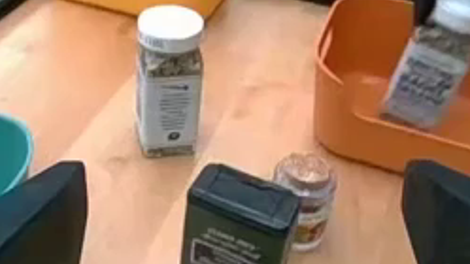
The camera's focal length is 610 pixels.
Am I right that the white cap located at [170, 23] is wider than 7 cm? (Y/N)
N
